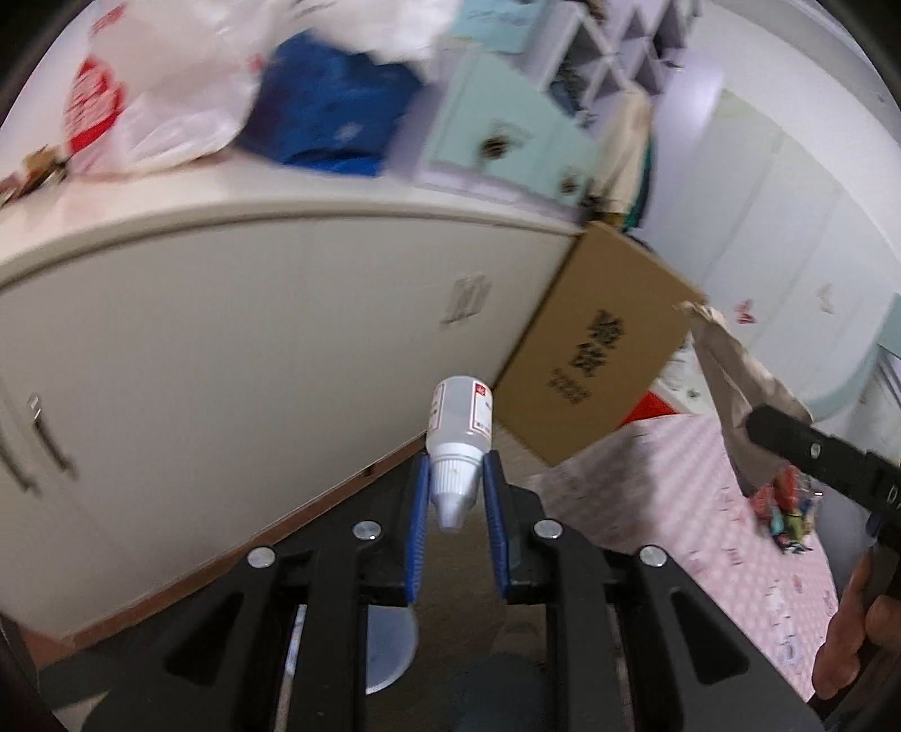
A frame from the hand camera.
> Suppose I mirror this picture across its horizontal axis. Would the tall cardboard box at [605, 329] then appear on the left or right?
right
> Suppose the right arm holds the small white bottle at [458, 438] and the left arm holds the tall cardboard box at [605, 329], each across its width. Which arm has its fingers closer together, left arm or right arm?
right arm
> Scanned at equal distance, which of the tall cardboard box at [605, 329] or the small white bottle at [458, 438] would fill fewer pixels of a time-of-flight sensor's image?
the small white bottle
